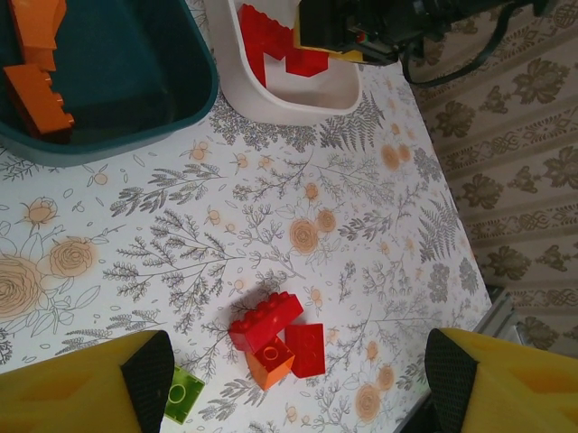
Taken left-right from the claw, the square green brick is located 0.081 meters to the left.
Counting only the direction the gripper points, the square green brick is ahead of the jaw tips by 0.112 meters.
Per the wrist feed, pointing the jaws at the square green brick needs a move down.
